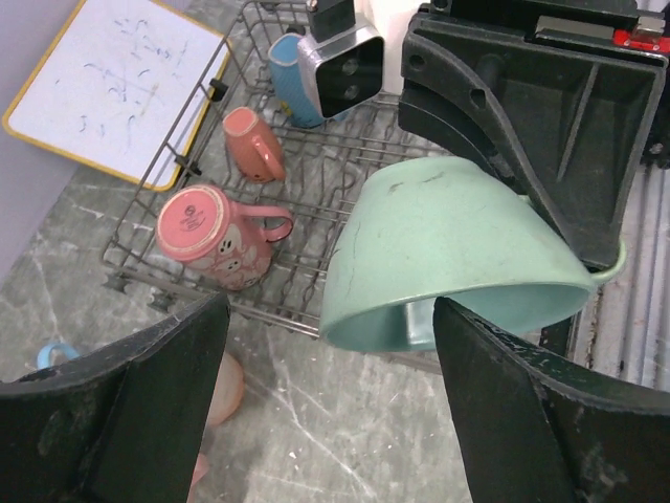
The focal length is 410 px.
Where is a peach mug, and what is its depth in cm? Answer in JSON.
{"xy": [254, 147], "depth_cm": 50.9}
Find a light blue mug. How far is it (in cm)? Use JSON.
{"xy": [289, 89], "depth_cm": 53.2}
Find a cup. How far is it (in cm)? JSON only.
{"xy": [436, 230], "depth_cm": 13.4}
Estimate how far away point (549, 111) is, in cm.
16.6
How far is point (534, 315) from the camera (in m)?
0.178
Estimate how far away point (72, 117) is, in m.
0.538
